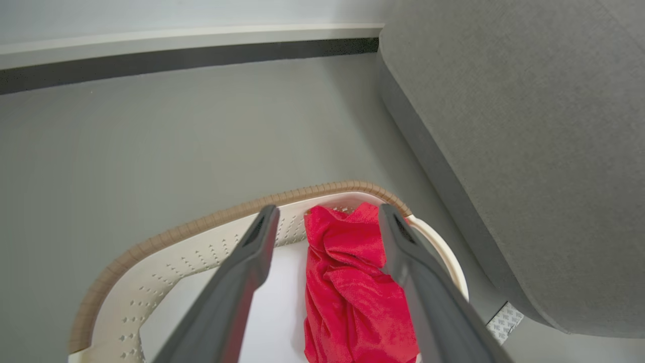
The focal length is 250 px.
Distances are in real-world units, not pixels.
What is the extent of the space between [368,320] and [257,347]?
12.6 cm

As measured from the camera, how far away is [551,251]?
0.28 meters

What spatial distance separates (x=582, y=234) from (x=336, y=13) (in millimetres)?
528

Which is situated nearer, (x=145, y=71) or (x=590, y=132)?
(x=590, y=132)

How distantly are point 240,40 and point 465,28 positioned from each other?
0.35m

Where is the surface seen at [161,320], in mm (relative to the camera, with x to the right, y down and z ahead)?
(-155, 123, 229)

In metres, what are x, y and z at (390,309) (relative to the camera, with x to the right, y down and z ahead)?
(0.060, 0.105, 0.219)

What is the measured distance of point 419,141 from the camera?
394mm

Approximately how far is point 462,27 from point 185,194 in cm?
40.8

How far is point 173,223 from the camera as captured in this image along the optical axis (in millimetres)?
314

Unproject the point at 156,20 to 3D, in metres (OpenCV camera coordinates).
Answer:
(-0.239, -0.246, 0.339)

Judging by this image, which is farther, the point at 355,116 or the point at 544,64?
the point at 355,116

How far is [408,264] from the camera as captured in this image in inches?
3.03

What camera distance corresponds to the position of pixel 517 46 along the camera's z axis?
24.9 centimetres

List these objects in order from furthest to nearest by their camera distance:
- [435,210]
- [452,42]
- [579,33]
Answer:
[435,210] > [452,42] > [579,33]

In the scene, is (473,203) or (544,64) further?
(473,203)

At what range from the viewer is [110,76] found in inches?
13.97

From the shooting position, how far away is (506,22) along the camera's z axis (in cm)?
25.1

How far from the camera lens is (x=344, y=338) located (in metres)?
0.21

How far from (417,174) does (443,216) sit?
3.62 inches

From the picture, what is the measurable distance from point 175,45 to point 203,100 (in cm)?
9.3

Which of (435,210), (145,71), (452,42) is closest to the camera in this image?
(452,42)

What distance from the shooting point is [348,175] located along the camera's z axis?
1.418 feet
